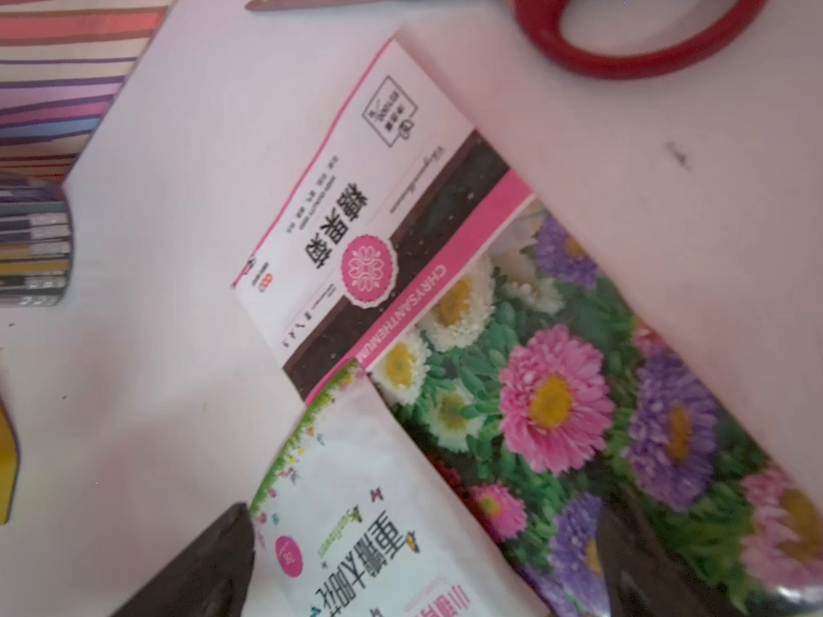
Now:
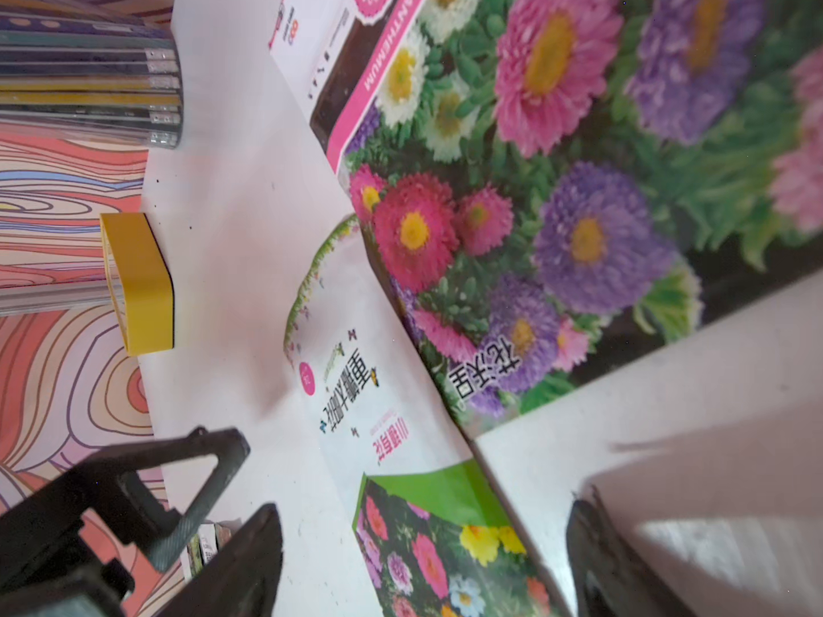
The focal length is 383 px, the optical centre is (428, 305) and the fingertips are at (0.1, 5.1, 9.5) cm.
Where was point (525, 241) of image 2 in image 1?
[540, 541]
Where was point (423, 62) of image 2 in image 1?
[424, 361]
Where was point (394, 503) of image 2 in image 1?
out of view
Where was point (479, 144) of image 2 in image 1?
[487, 447]
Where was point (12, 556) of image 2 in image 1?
out of view
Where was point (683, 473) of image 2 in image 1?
out of view
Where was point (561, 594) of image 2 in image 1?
out of view
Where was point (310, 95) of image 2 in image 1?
[285, 343]
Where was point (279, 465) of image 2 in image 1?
out of view
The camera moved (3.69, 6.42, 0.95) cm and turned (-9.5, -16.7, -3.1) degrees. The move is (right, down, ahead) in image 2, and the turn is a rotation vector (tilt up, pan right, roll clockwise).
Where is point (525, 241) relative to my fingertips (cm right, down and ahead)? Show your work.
Same point in image 1: (540, 541)
Lens distortion: small, but non-square pixels can throw off triangulation
Depth by eye ~ 9.8 cm
Right of the camera = (x - centre x) * depth / focal length = (525 - 428) * 9.8 / 383 = 2.5 cm
Down from the camera = (y - centre y) * depth / focal length = (241 - 305) * 9.8 / 383 = -1.6 cm
Offset = (right, down, depth) - fingertips = (2.5, -1.6, 9.8) - (0.1, 5.1, 9.5) = (2.4, -6.7, 0.3) cm
Would the fingertips close on that exact spot? no
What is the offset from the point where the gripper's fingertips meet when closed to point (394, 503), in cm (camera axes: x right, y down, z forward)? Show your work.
Same point in image 1: out of view, so can't triangulate
Depth by eye ~ 15.8 cm
Right of the camera ~ -1.4 cm
Down from the camera ~ 7.6 cm
Offset = (right, down, depth) - fingertips = (-1.4, 7.6, 15.8) - (0.1, 5.1, 9.5) = (-1.5, 2.5, 6.3) cm
Would the fingertips close on that exact spot? no
